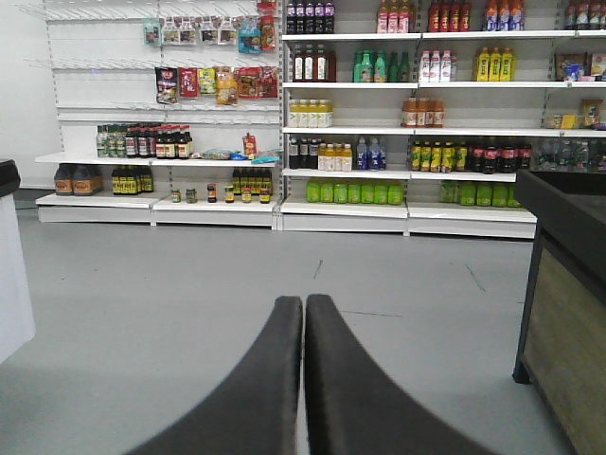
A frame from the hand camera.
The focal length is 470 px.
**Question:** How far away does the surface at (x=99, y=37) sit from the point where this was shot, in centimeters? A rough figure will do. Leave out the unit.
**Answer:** 342

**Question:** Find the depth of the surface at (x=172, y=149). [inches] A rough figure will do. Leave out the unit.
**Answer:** 130

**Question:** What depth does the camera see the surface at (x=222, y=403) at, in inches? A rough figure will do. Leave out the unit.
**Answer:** 3

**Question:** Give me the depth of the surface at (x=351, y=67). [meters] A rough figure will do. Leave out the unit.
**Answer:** 3.25

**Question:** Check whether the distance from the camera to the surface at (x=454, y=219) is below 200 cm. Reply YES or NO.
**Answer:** NO

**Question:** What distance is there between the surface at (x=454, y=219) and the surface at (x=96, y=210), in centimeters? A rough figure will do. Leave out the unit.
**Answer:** 249

